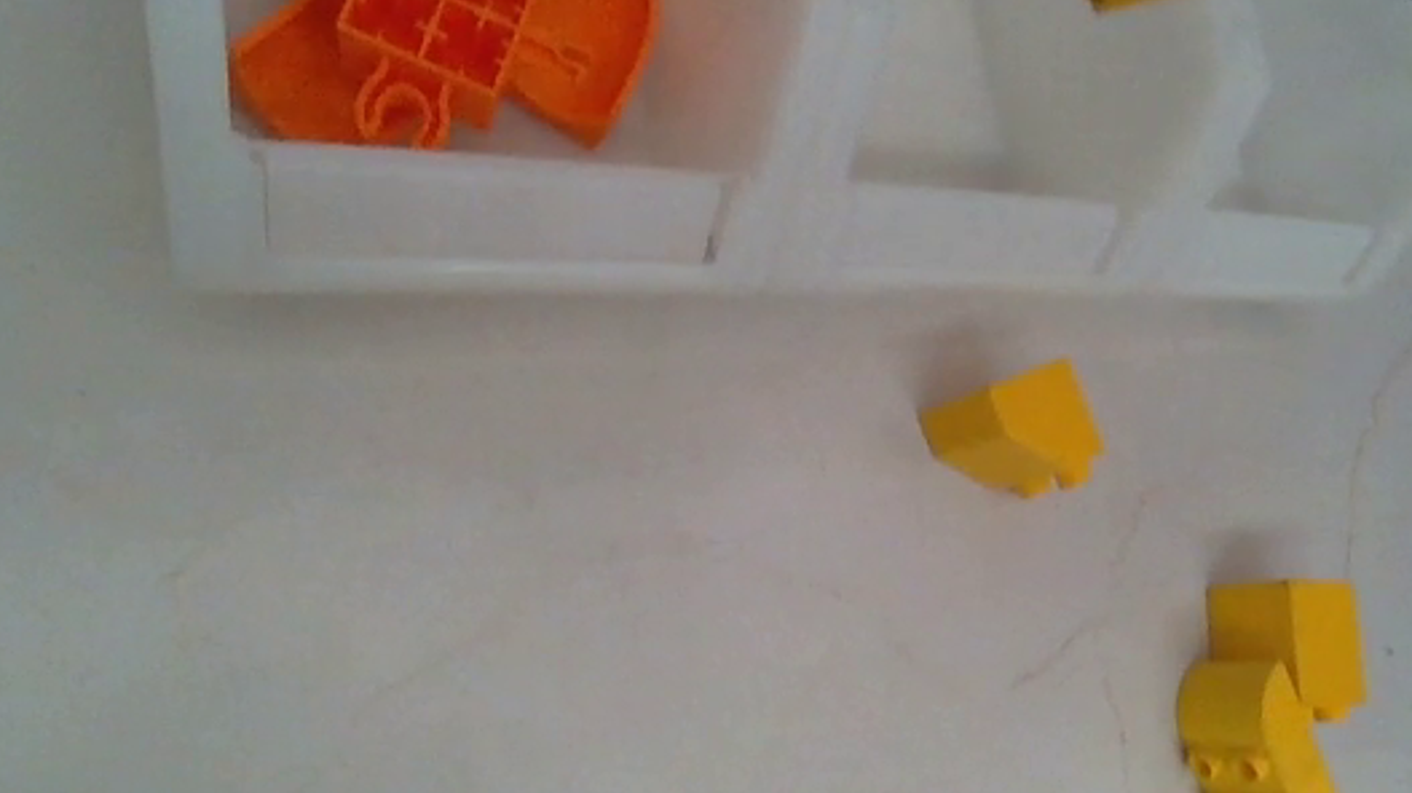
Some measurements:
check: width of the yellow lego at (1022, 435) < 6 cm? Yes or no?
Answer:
Yes
